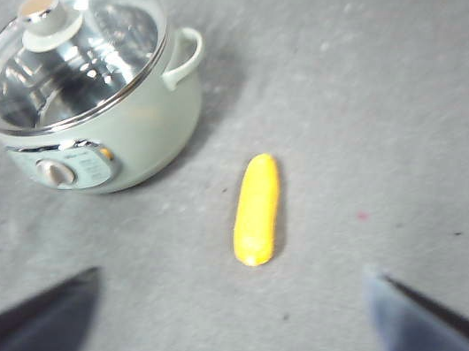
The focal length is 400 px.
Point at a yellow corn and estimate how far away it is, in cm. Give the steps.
Location: (255, 225)
Edge pixels: (238, 208), (276, 211)
Span in pixels = sqrt((276 - 238)**2 + (211 - 208)**2) = 38 px
Physical span ~ 4.0 cm
Distance from the camera = focal length * physical span / span in pixels = 400 * 4.0 / 38 = 42.1 cm
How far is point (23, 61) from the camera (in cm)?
50.4
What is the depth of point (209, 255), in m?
0.44
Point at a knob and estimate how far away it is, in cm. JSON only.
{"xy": [58, 174], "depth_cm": 42.6}
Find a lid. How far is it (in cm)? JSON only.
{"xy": [64, 57], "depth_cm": 52.3}
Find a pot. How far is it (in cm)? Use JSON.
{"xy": [86, 87], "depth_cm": 55.1}
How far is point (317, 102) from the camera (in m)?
0.51
